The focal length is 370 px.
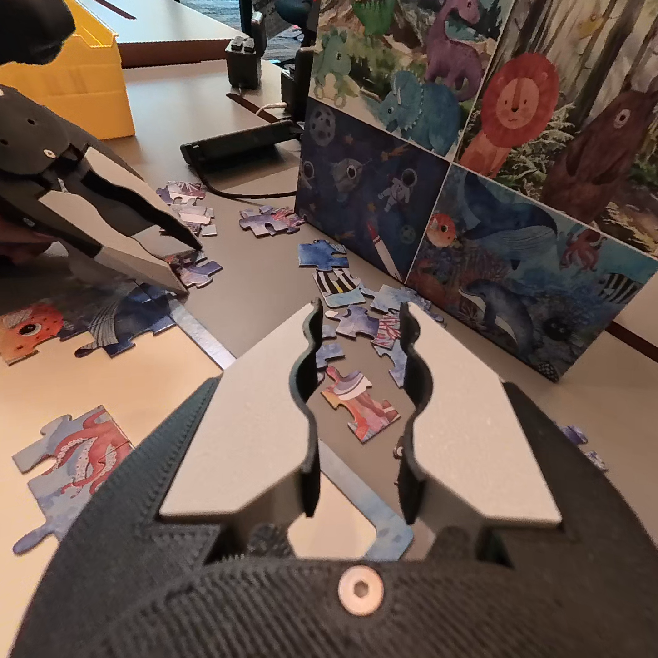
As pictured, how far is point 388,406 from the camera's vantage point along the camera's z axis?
0.815 feet

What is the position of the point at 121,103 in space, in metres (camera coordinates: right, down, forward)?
(-0.236, -0.262, 0.458)

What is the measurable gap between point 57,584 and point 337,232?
34.2cm

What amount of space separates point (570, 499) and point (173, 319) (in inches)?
11.12

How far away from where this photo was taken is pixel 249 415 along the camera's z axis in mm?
84

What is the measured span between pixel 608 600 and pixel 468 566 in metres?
0.020

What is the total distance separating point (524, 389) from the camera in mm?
265

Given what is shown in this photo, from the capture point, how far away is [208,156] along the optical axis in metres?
0.417

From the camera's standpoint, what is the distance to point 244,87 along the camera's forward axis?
641 millimetres

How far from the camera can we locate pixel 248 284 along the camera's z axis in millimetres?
323

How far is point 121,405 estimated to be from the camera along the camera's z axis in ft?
0.795

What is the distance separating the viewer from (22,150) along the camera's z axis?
0.810 ft

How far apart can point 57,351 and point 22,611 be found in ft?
0.503

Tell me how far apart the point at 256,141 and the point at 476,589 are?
0.482 meters

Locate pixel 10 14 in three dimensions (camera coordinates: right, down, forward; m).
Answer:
(-0.147, -0.147, 0.190)

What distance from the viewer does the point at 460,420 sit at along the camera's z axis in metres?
0.078

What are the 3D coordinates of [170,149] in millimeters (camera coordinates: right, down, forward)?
(-191, -219, 476)
